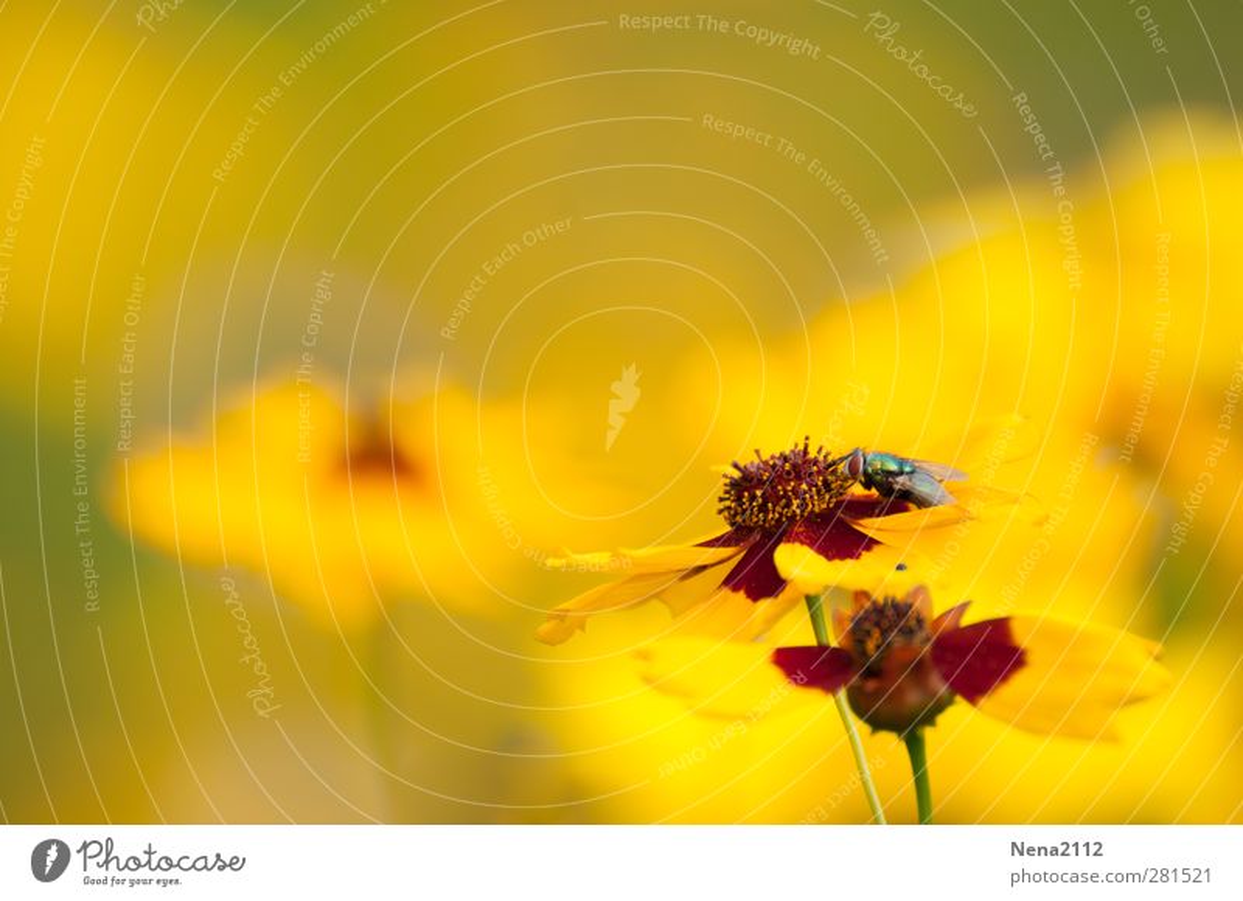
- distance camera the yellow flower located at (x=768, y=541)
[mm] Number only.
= 120
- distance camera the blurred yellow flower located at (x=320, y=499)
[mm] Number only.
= 135
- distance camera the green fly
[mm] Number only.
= 120
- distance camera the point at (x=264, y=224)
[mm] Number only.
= 136
